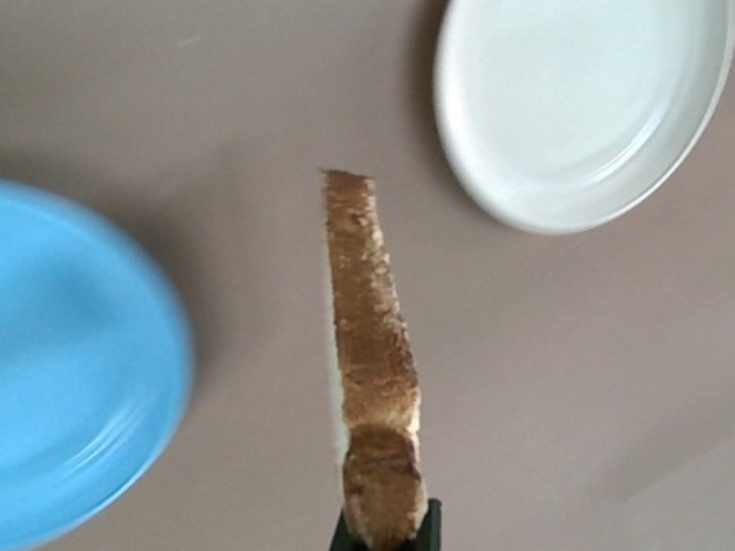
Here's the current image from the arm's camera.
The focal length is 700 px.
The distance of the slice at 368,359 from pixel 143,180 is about 22.7cm.
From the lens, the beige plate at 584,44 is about 38.6cm away.
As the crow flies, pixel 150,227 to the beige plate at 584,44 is 25.5cm.
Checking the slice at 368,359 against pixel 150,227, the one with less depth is the slice at 368,359.
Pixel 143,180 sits 34.2cm from the camera.
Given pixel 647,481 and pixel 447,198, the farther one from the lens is pixel 647,481.
